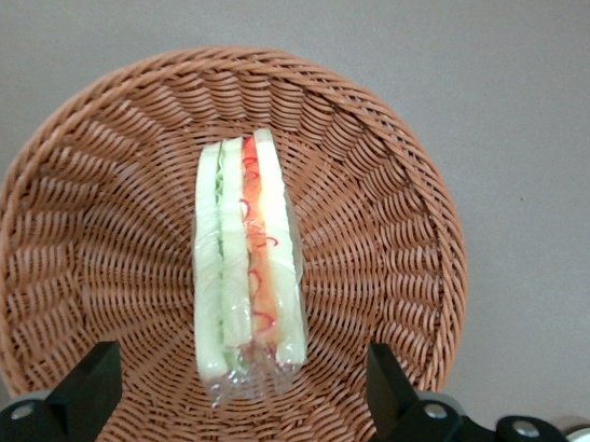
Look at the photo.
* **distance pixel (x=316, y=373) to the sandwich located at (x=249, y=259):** 5.8 inches
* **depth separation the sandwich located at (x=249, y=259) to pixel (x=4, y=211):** 1.7 inches
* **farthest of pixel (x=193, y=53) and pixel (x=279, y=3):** Pixel (x=279, y=3)
